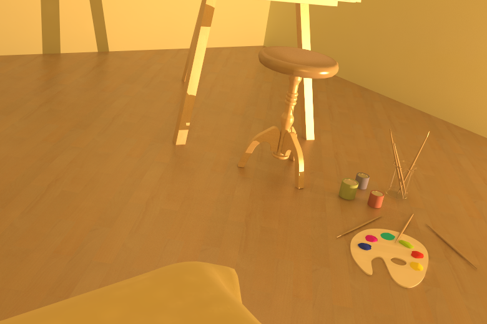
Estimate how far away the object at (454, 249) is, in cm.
219.8
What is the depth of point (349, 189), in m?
2.410
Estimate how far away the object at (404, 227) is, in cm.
226.8
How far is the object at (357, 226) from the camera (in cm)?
222.9
